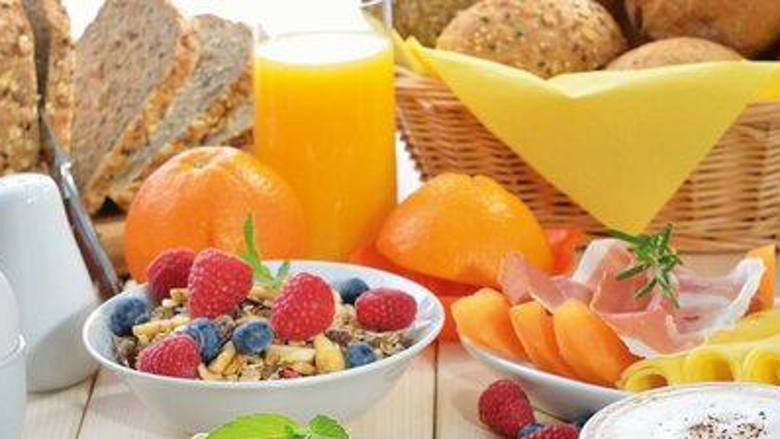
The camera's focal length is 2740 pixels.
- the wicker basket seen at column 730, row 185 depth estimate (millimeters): 1480
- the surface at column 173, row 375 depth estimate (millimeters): 1225
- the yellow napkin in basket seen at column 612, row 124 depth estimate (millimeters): 1451
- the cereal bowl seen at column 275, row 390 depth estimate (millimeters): 1214
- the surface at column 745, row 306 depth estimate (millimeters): 1290
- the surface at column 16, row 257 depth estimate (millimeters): 1318
